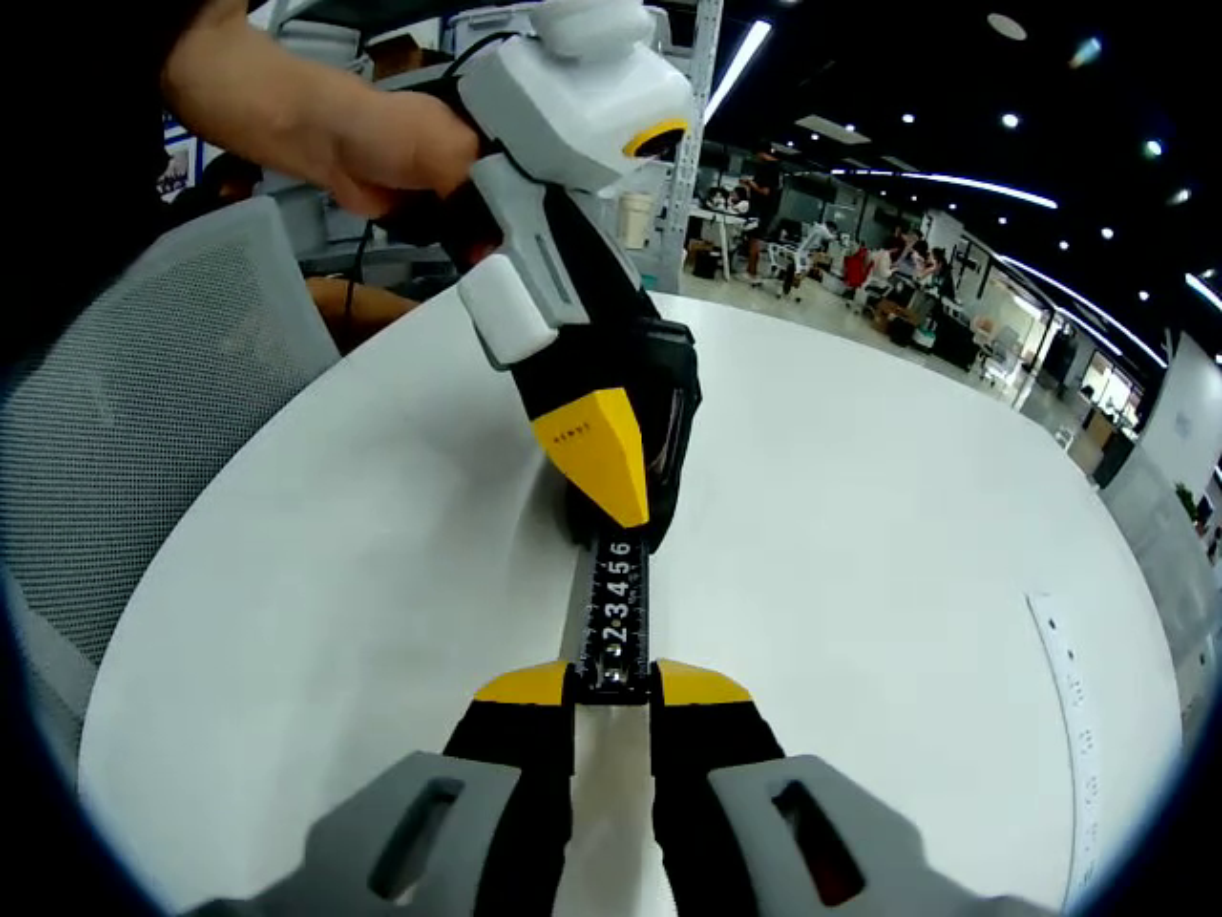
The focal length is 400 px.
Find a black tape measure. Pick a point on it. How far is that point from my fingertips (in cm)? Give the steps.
Where the fingertips would meet: pixel (630, 656), depth ≈ 12.5 cm
Black tape measure: pixel (613, 663), depth ≈ 11.7 cm
Ahead = object depth - fingertip depth = 11.7 - 12.5 = -0.8 cm
Right of the fingertips ≈ -0.6 cm
Down from the fingertips ≈ -0.2 cm
Distance = √(ahead² + right² + down²) = √((-0.8)² + (-0.6)² + (-0.2)²) = 1.0 cm
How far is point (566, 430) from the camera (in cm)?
12.8
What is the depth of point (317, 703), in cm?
10.1
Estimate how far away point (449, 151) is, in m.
0.09
